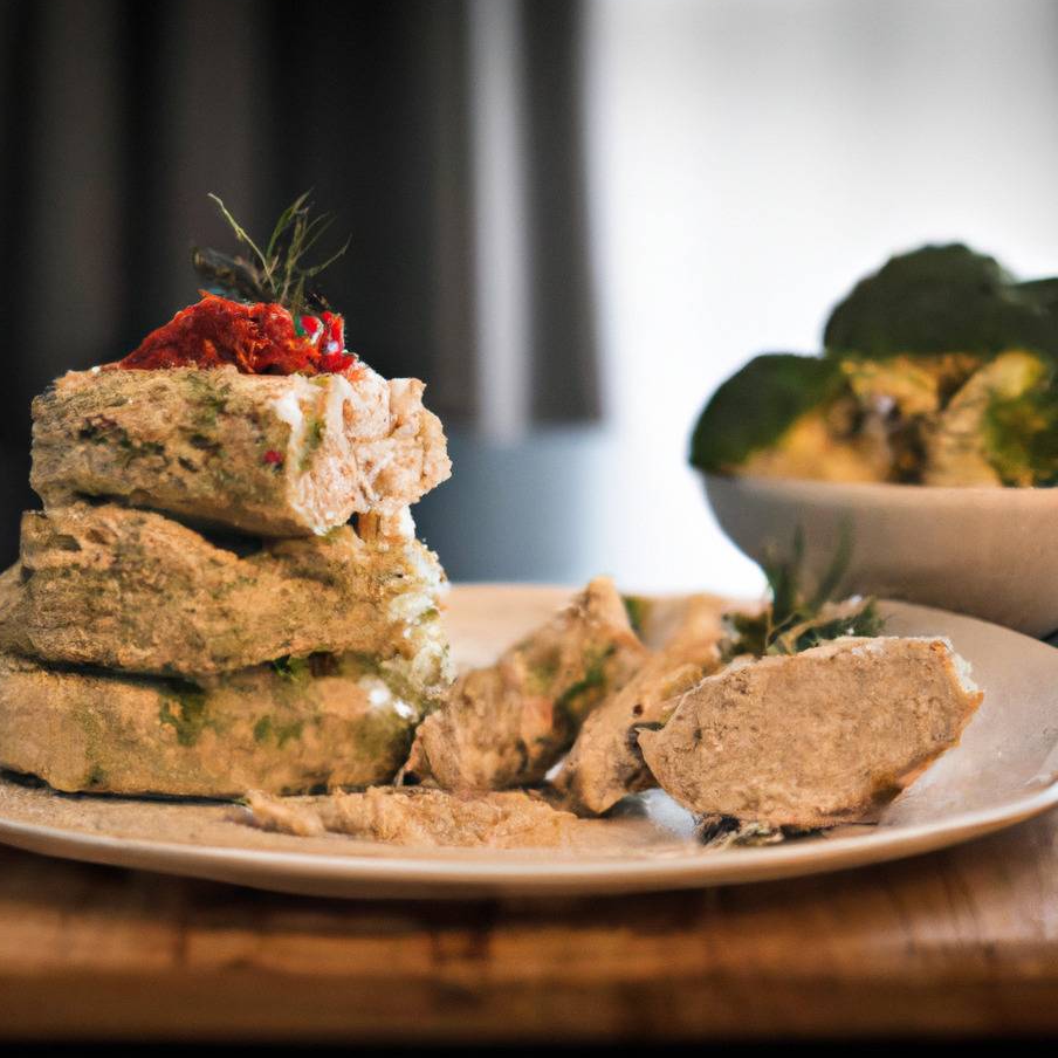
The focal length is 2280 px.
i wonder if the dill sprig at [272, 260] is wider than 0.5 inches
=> yes
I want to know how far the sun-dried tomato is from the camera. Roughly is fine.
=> 16 inches
